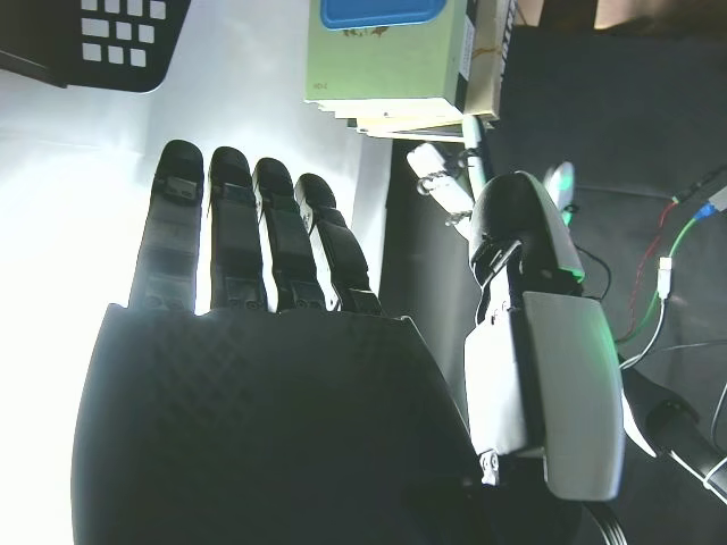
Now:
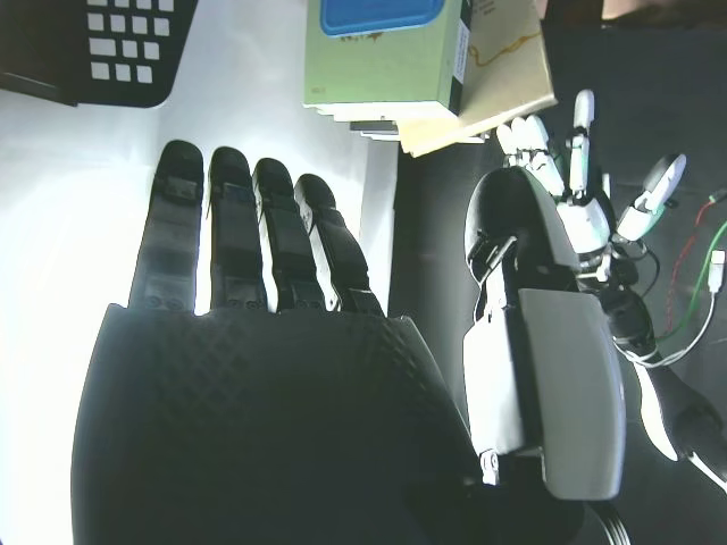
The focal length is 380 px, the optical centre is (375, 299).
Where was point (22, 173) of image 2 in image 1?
[4, 155]
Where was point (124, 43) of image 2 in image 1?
[118, 25]
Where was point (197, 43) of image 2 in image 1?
[192, 30]
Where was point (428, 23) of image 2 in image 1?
[432, 19]
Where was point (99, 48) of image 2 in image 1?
[91, 28]
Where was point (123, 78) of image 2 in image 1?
[115, 61]
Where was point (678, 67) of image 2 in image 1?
[669, 78]
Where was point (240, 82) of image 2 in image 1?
[235, 72]
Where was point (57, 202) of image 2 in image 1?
[41, 188]
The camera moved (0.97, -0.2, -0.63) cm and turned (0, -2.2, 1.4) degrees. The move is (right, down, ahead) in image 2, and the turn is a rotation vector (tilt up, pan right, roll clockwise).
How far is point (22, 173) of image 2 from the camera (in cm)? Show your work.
Match in image 1: (4, 155)
Lens distortion: too large to triangulate
Depth ~ 34.2 cm
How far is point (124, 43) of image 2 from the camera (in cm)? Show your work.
Match in image 1: (118, 25)
Lens distortion: too large to triangulate
Depth ~ 32.4 cm
